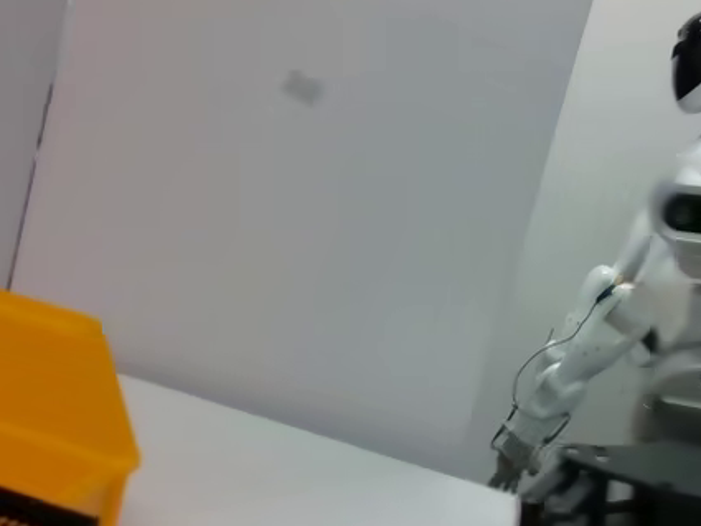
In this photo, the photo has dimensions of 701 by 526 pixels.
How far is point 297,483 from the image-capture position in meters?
0.671

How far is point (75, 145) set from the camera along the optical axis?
83.0cm

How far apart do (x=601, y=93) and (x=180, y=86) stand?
5.926 ft

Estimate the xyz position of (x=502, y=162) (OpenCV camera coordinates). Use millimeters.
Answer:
(120, -80, 798)

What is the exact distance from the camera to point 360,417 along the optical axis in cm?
82.6

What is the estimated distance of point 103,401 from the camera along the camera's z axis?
46.9cm

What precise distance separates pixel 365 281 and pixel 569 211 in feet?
5.666

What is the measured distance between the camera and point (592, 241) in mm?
2458

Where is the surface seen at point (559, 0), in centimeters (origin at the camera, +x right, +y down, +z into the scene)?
(16.2, -20.2, 78.4)

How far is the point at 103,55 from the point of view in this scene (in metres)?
0.821

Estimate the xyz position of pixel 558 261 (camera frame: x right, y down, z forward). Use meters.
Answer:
(0.517, -0.005, 2.482)

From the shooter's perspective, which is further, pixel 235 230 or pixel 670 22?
pixel 670 22

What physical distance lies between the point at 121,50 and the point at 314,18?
155mm

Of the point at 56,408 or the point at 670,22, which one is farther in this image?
the point at 670,22

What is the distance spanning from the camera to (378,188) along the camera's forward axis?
80.9cm

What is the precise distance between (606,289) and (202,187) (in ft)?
4.669

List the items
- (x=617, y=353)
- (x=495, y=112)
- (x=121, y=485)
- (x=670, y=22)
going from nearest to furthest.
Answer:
(x=121, y=485) → (x=495, y=112) → (x=617, y=353) → (x=670, y=22)

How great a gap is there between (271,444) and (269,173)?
22.0cm

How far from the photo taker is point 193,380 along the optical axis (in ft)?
2.747

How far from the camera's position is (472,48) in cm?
79.3

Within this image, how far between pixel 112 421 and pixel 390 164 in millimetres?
396

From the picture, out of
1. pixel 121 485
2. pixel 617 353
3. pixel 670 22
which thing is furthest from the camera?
pixel 670 22
